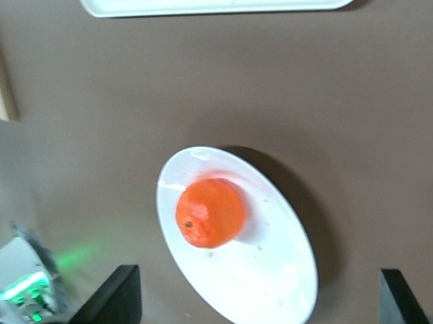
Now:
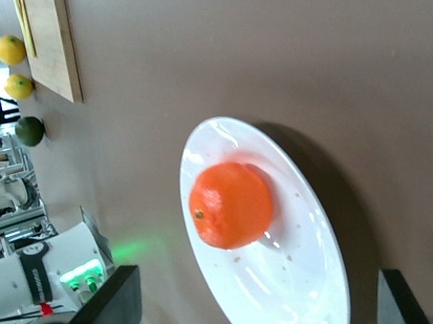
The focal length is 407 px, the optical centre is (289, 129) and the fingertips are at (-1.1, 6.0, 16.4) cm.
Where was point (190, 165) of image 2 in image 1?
[167, 182]
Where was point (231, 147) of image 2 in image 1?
[206, 167]
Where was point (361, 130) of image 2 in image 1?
[316, 153]
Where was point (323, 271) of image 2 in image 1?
[293, 255]
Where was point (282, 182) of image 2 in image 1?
[252, 192]
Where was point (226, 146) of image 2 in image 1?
[202, 166]
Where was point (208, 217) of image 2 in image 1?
[197, 226]
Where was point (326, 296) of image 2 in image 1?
[296, 273]
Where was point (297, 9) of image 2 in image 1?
[262, 66]
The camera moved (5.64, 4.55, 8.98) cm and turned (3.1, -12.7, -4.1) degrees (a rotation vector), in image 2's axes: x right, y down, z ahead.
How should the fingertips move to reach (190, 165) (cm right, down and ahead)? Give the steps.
Match in image 1: (167, 182)
Lens distortion: small
Corrected for the turn = (167, 182) rotated by (-3.1, 12.7, 4.1) degrees = (256, 197)
Disparity in x = 256 − 190 = 66 px
Pixels from centre = 256 − 289 = -33 px
Depth = (focal length × move right − pixels from centre × move ahead) / disparity = (407 × 5.64 − (-33) × 8.98) / 66 = (2295.48 − (-296.34)) / 66 = 2591.82 / 66 = 39.3 cm
Right of the camera = (x − centre x) × depth / focal length = (190 − 289) × 39.3 / 407 = -9.6 cm
Down from the camera = (y − centre y) × depth / focal length = (165 − 129) × 39.3 / 407 = 3.5 cm
From the fingertips = (right, down, depth) − fingertips = (-9.6, 3.5, 39.3) − (-1.1, 6.0, 16.4) = (-8.5, -2.5, 22.9) cm
Would closing now pinch that exact spot? no
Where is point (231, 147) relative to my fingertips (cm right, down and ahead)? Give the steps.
Match in image 1: (206, 167)
Lens distortion: small
Corrected for the turn = (206, 167) rotated by (-3.1, 12.7, 4.1) degrees = (294, 186)
Disparity in x = 294 − 231 = 63 px
Pixels from centre = 294 − 289 = 5 px
Depth = (focal length × move right − pixels from centre × move ahead) / disparity = (407 × 5.64 − 5 × 8.98) / 63 = (2295.48 − 44.9) / 63 = 2250.58 / 63 = 35.7 cm
Right of the camera = (x − centre x) × depth / focal length = (231 − 289) × 35.7 / 407 = -5.1 cm
Down from the camera = (y − centre y) × depth / focal length = (147 − 129) × 35.7 / 407 = 1.6 cm
From the fingertips = (right, down, depth) − fingertips = (-5.1, 1.6, 35.7) − (-1.1, 6.0, 16.4) = (-4.0, -4.4, 19.3) cm
Would closing now pinch that exact spot? no
